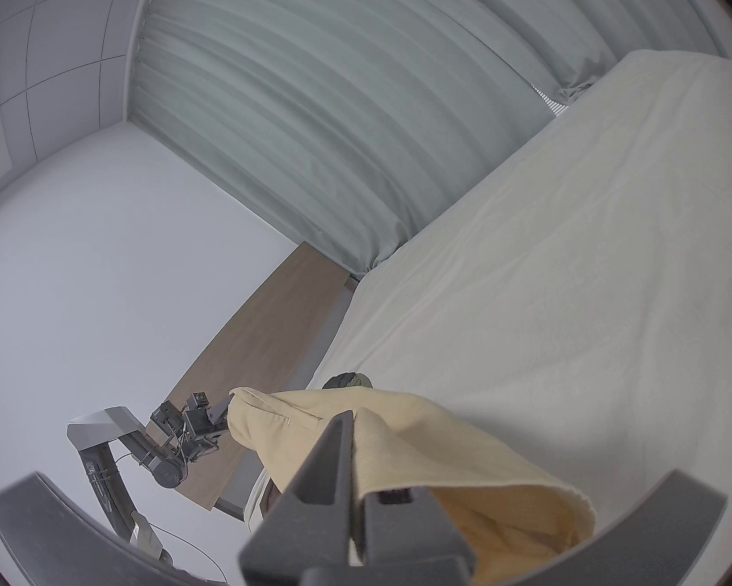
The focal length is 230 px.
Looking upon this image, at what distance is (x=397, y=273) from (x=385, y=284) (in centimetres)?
7.6

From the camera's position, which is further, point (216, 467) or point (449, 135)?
point (449, 135)

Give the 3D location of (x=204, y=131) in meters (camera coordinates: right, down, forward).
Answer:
(-1.041, -1.052, 1.105)

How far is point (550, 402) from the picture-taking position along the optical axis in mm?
224

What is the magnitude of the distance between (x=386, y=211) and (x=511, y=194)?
0.688 m

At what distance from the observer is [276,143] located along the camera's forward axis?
1.112 m

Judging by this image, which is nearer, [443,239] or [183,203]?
[443,239]

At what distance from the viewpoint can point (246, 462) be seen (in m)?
0.744

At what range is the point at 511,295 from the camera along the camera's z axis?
0.398m

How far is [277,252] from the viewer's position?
143.8 centimetres

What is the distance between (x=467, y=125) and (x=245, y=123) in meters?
1.188

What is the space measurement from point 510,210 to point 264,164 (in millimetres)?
1329

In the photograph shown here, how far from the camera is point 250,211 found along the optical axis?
1454 millimetres

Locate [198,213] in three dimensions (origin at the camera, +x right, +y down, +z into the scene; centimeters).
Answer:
(-107.0, -51.3, 122.4)

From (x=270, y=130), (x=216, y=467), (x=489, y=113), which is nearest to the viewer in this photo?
(x=216, y=467)

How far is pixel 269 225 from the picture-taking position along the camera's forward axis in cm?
149.4

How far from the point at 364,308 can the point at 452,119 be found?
0.943 m

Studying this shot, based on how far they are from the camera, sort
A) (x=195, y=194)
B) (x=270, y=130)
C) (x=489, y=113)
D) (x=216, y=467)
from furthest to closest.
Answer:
1. (x=195, y=194)
2. (x=270, y=130)
3. (x=489, y=113)
4. (x=216, y=467)

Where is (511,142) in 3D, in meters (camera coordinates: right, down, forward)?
(0.644, -0.652, 0.808)

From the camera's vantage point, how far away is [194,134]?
1130mm

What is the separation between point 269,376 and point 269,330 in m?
0.235

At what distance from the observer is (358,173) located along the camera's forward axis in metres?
1.120

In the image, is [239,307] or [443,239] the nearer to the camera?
[443,239]
